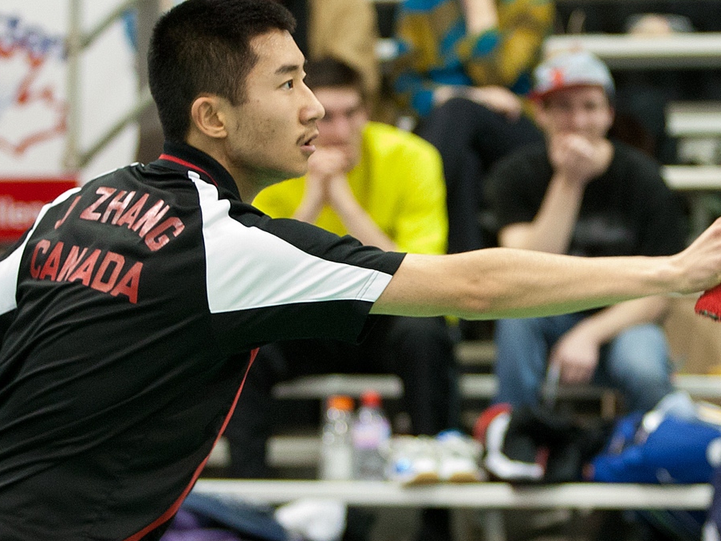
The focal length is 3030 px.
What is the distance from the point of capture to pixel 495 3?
12.3 m

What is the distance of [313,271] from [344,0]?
7.51m

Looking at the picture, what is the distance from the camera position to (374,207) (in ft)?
35.7

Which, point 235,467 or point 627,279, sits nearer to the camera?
point 627,279

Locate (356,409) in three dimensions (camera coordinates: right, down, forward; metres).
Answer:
(-0.01, 0.54, 11.71)

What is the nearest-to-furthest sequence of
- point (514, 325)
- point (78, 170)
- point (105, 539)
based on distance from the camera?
point (105, 539)
point (514, 325)
point (78, 170)

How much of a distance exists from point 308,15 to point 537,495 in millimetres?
2970

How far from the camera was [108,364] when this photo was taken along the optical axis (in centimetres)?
464

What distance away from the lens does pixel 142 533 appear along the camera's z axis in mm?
4779

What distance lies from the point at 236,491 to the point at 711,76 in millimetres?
5720

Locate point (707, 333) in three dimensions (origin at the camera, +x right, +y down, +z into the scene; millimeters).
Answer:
(1302, 235, 11340)

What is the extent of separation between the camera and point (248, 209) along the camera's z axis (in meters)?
4.83

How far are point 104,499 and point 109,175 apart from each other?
67 cm

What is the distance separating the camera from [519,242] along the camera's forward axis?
34.7 feet

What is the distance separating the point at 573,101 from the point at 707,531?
82.7 inches

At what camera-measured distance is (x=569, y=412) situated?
1069 cm

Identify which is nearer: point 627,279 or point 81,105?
point 627,279

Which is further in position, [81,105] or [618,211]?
[81,105]

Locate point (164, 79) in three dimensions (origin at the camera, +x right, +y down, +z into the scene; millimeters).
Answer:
(-325, -318, 5059)

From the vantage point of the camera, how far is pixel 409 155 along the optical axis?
10.9 metres

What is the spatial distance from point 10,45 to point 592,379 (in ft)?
11.6

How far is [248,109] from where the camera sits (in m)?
4.94

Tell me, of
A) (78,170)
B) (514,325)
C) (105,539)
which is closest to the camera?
(105,539)
